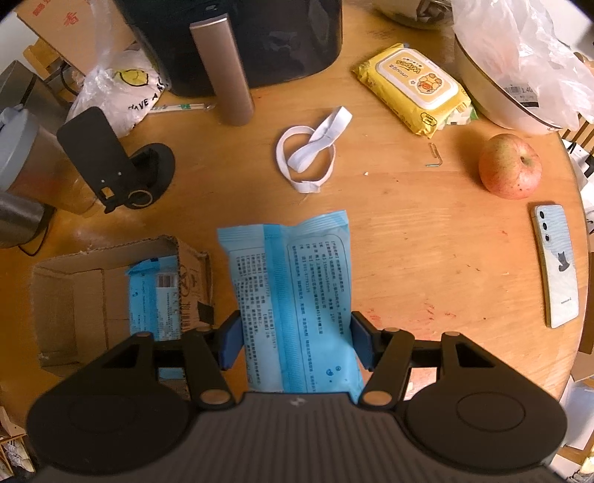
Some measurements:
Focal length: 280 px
In three-dimensional space, how far apart are the yellow wipes pack at (x=412, y=87) and the phone stand at (x=114, y=163) in cm?
32.8

Looking at this photo, is the blue packet at (x=293, y=290) farther from the camera than the phone stand at (x=114, y=163)?
No.

Does the yellow wipes pack at (x=412, y=87) sit beyond the 10 centimetres mark from the camera?
Yes.

Could you check if the open cardboard box at (x=74, y=297) is closer to the camera than 10 centimetres?
No.

So how far away from us is the point at (x=366, y=356) in this picture in cm?
10.3

Give the depth of the white strap at (x=312, y=156) relative to the camera. Report lengths in cm.
26.5

What's the camera depth reading for the point at (x=325, y=87) in cm?
30.6

Looking at this photo, is the point at (x=399, y=111) or the point at (x=142, y=117) farther from where the picture was taken?
point at (x=142, y=117)

